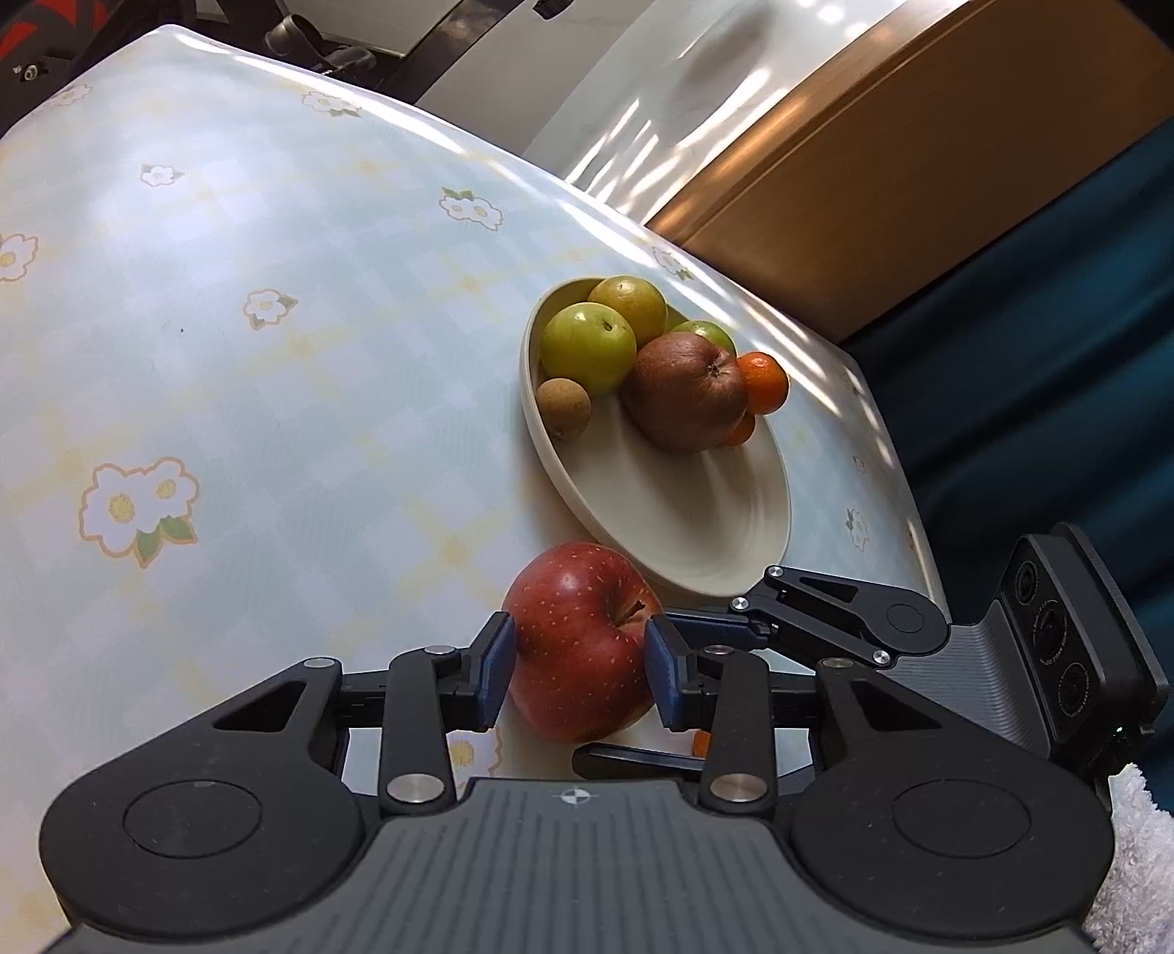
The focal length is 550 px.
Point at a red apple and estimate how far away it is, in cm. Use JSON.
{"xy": [584, 643], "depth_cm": 15.1}
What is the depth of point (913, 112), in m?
0.353
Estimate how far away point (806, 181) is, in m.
0.447
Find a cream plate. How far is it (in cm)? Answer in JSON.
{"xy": [705, 529], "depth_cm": 30.8}
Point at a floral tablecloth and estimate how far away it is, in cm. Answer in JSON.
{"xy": [257, 412], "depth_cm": 18.2}
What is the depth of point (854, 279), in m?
0.578
